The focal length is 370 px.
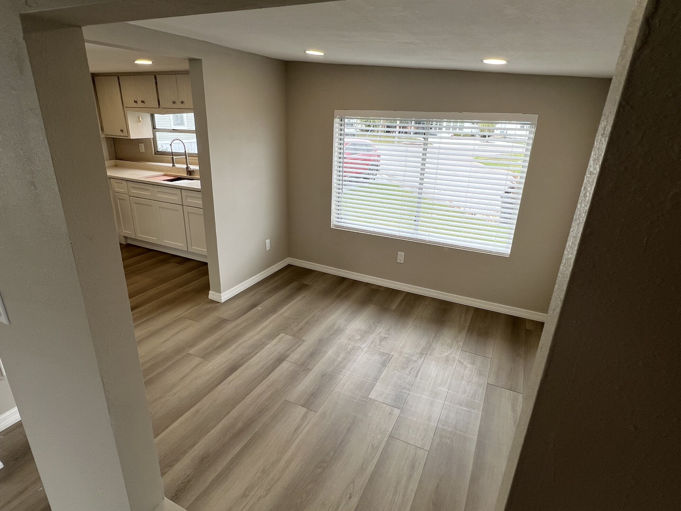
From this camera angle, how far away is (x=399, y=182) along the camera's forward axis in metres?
3.66

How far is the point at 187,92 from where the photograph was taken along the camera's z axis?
4189mm

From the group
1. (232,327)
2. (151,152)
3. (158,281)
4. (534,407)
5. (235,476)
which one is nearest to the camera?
(534,407)

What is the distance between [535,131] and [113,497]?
3.43 m

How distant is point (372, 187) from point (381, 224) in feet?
1.28

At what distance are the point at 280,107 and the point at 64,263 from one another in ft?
10.7

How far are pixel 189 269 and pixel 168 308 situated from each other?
3.16ft

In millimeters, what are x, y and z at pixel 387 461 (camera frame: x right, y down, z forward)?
(255, 1117, 2017)

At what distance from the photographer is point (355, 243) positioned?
407cm

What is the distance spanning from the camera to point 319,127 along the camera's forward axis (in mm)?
3814

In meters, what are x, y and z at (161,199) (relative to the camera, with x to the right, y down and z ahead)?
(-2.12, -0.67, 4.41)

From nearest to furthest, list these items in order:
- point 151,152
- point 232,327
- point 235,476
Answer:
point 235,476, point 232,327, point 151,152

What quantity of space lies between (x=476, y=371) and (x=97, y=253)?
2.57 metres

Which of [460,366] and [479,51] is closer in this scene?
[479,51]

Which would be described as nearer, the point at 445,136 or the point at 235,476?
the point at 235,476

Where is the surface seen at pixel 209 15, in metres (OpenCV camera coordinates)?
(-0.61, -1.11, 1.73)

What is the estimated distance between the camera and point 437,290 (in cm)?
381

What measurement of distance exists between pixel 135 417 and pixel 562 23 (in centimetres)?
190

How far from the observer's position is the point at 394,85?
3.37 metres

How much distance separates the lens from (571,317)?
0.49 metres

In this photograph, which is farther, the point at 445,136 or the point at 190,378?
the point at 445,136

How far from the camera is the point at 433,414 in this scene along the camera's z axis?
7.69ft

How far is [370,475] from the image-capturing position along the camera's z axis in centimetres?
194
